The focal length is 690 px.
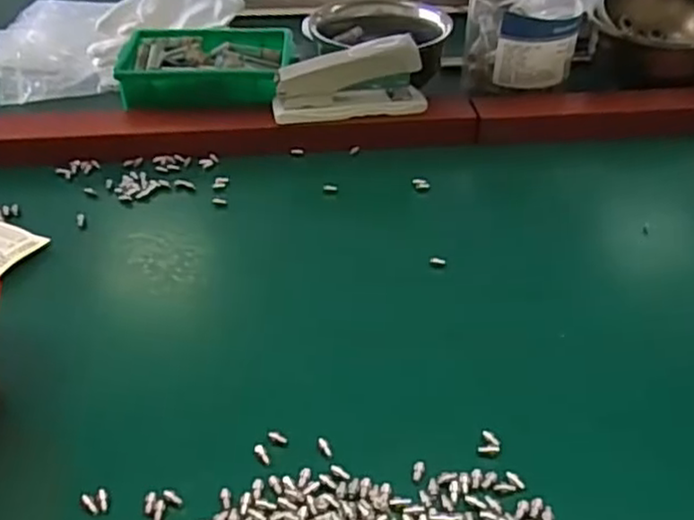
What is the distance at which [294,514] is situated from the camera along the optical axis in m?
0.307

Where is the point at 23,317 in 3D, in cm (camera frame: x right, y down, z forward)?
(-19.5, 3.5, 41.4)

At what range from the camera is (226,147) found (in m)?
0.563

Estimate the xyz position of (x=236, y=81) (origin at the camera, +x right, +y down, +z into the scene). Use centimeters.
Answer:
(-9.2, -14.9, 57.0)

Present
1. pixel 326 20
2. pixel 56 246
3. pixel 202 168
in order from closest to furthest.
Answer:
pixel 56 246, pixel 202 168, pixel 326 20

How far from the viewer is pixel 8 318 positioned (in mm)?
412

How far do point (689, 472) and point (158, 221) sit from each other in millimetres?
409

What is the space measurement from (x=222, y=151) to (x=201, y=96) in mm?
56

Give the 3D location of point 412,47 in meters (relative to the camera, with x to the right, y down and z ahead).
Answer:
(0.051, -0.168, 0.542)

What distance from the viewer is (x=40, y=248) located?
1.507 feet

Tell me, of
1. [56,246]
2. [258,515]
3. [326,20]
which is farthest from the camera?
[326,20]

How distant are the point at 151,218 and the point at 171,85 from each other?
0.138 metres

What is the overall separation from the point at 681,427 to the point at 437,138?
0.962ft

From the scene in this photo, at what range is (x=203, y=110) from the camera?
1.945 ft

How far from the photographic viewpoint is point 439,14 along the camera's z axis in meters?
0.627

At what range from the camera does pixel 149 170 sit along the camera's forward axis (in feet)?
1.769

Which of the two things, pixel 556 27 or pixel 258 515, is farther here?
pixel 556 27

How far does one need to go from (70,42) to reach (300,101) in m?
0.315

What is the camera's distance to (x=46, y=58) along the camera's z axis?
26.89 inches

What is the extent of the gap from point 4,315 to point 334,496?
0.237 m

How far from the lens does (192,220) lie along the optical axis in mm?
500

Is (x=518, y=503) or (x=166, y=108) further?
(x=166, y=108)

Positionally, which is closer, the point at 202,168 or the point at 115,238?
the point at 115,238
